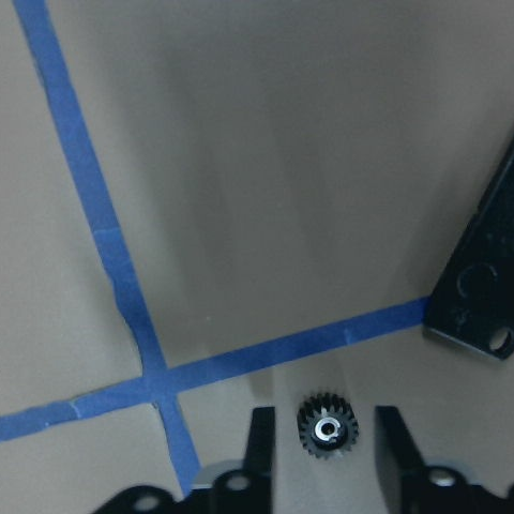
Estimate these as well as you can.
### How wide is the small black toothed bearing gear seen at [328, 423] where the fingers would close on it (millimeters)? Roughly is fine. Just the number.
22

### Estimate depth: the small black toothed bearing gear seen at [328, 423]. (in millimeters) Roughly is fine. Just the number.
191

